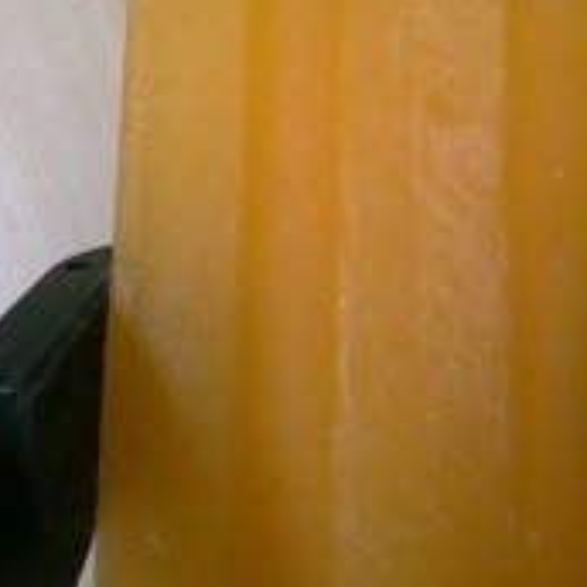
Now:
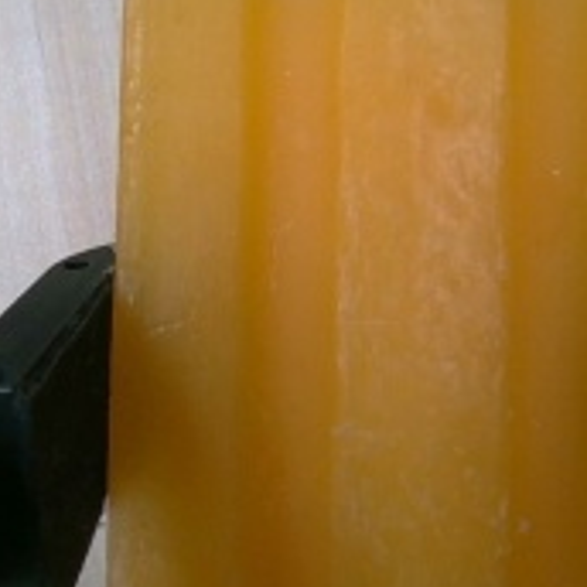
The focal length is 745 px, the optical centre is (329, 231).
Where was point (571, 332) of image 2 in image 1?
moved
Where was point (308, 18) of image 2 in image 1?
moved
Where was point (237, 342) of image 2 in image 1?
moved
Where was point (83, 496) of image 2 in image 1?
on the gripper
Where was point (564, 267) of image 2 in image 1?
moved
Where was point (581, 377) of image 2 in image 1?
moved
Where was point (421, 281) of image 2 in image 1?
moved
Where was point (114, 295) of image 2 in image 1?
on the gripper
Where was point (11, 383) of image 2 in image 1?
on the gripper
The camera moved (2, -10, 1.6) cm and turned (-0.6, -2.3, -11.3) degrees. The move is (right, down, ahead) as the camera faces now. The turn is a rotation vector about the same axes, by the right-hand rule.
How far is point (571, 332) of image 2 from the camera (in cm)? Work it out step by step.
Same point in image 1: it moved, so can't triangulate
Estimated depth ≈ 7.7 cm
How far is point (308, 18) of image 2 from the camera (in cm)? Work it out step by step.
Same point in image 1: it moved, so can't triangulate
Estimated depth ≈ 8.0 cm
